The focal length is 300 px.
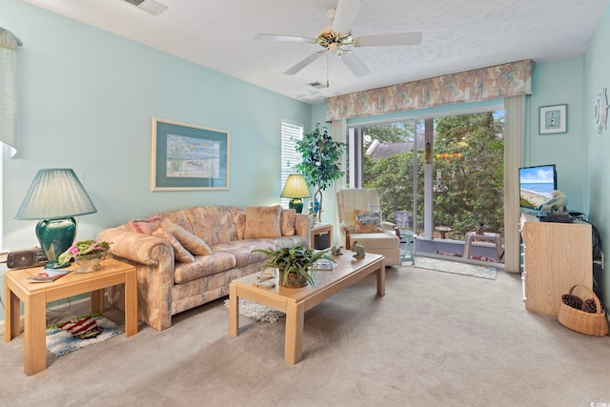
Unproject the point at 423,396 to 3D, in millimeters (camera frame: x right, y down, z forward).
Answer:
(653, 1060, 1667)

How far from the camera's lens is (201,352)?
210cm

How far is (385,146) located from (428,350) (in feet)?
12.4

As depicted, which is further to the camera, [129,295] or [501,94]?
[501,94]

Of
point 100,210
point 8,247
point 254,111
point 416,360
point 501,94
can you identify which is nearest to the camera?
point 416,360

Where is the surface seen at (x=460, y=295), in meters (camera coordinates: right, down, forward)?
(1.64, 0.97, 3.19)

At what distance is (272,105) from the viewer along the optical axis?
490 cm

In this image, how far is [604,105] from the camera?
262 cm

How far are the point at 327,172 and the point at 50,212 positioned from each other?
3578 mm

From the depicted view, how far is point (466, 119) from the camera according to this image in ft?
14.7

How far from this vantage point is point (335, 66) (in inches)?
149

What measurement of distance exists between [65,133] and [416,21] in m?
3.34

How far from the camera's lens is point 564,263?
2645mm

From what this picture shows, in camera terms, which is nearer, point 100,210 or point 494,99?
point 100,210

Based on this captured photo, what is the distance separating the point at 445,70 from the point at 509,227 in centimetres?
223

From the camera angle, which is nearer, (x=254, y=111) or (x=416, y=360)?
(x=416, y=360)

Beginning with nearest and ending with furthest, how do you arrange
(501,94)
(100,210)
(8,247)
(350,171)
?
(8,247)
(100,210)
(501,94)
(350,171)

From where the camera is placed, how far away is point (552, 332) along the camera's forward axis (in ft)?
7.80

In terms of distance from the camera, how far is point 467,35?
3041mm

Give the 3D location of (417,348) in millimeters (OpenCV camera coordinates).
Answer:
(803, 1030, 2152)

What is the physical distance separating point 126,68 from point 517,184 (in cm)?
477

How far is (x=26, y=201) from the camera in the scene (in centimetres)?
220

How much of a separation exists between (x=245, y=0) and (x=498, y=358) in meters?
3.25
